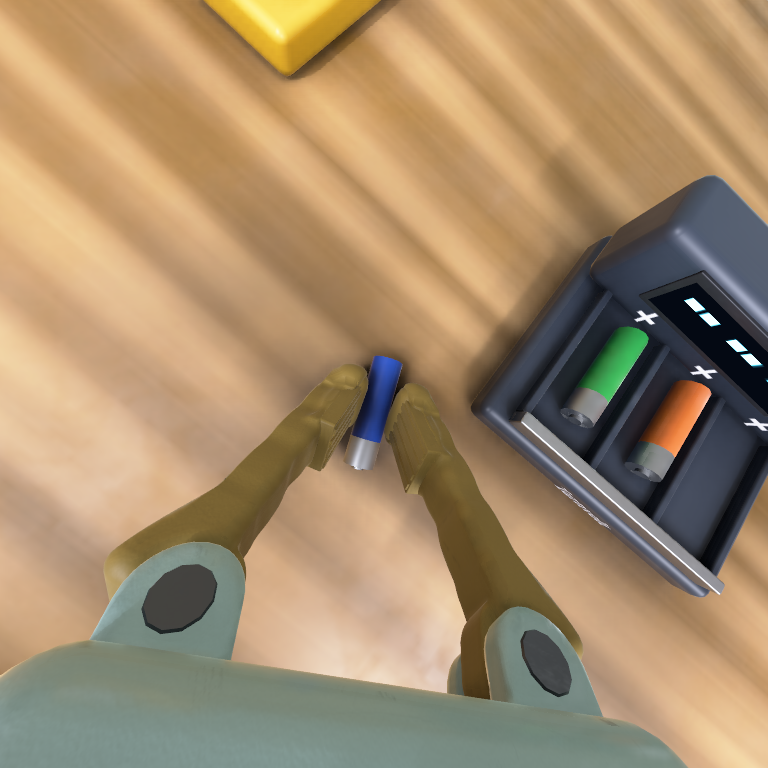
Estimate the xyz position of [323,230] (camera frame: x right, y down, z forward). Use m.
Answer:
(-0.030, -0.075, 0.145)

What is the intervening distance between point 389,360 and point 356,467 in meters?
0.049

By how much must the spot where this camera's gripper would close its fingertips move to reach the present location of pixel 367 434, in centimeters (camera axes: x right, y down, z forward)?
(-0.4, 1.4, -0.8)

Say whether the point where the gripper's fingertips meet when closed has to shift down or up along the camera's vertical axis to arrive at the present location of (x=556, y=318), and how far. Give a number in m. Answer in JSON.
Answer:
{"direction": "up", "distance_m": 0.039}

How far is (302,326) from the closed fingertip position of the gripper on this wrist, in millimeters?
50

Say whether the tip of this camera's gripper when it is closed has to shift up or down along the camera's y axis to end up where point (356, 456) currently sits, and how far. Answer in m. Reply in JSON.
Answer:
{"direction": "down", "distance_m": 0.023}

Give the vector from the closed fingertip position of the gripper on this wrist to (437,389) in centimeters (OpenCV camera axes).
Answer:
(3.0, -0.5, 1.3)

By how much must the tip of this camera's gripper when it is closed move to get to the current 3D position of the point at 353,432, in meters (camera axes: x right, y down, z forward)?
(-0.010, 0.013, -0.005)

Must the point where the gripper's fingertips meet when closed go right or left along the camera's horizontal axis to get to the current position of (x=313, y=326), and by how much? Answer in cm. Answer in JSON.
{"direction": "left", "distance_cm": 3.0}

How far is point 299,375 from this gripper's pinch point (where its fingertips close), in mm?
38

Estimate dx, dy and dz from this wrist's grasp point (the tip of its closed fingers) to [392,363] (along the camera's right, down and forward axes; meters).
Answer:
(0.007, -0.017, -0.004)

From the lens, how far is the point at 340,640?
13.2 cm

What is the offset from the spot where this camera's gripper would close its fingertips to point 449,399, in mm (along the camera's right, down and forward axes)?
(36, 0, 14)

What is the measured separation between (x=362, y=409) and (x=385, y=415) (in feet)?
0.034

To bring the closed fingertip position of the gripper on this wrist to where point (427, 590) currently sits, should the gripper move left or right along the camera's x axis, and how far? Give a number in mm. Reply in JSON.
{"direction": "right", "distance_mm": 24}

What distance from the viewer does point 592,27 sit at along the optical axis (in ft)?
0.604

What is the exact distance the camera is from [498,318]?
0.517 ft

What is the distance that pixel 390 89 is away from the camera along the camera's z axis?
15.8 cm

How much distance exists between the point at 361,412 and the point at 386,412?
0.011 metres

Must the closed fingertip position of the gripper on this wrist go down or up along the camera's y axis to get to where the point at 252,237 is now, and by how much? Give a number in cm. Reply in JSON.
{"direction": "up", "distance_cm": 7.6}
